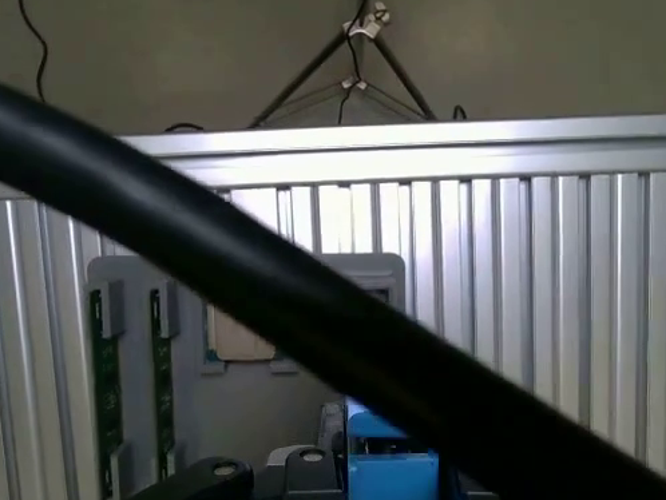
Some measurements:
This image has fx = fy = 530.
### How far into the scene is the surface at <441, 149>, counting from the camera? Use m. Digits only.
0.353

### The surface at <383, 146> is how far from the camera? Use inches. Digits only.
13.9

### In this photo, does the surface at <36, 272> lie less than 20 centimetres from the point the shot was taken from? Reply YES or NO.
NO

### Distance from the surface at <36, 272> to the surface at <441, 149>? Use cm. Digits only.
28.3

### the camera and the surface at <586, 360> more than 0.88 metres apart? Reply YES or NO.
NO

